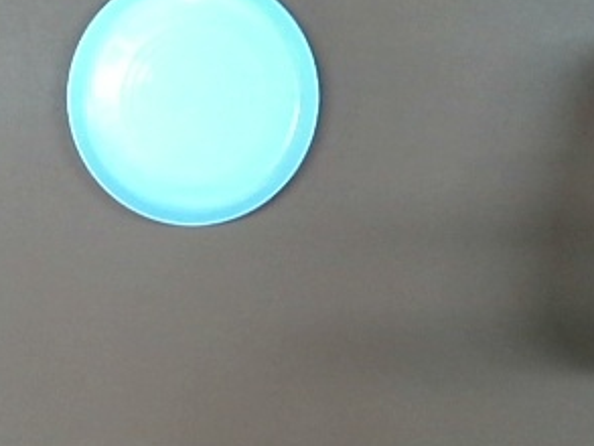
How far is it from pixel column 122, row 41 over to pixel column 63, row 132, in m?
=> Straight line: 0.083 m.
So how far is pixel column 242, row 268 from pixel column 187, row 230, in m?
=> Roughly 0.052 m in a straight line.
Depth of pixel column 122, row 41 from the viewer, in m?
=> Depth: 0.576 m.
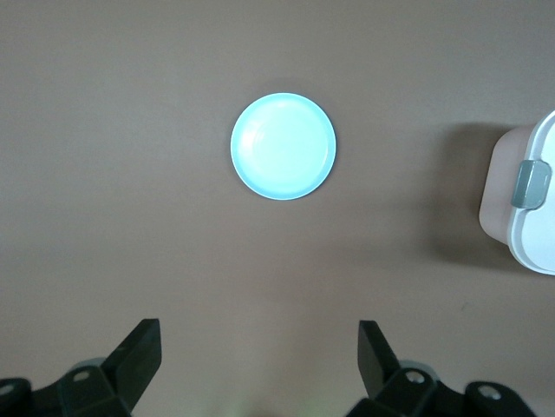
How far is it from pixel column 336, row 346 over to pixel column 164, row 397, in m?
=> Straight line: 0.376 m.
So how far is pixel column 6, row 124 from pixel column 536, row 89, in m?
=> Roughly 0.958 m in a straight line.
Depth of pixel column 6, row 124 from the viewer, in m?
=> Depth: 0.626 m.
